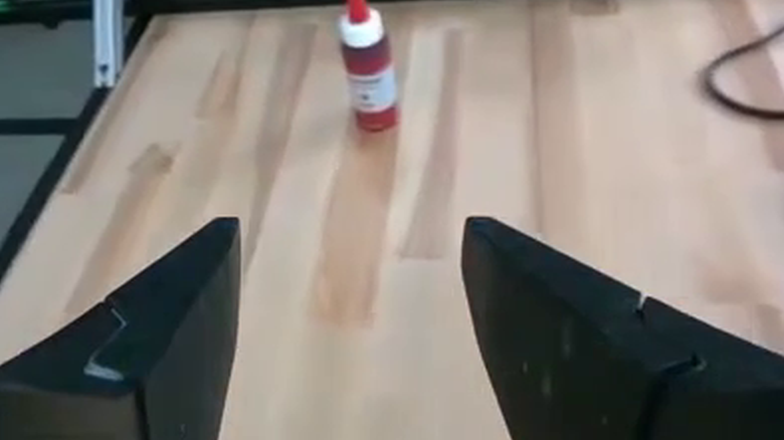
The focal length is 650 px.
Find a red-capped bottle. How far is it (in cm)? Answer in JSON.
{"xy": [367, 44], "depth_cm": 44.7}
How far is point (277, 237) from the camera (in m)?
0.453
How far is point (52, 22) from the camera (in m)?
0.732
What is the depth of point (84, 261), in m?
0.475
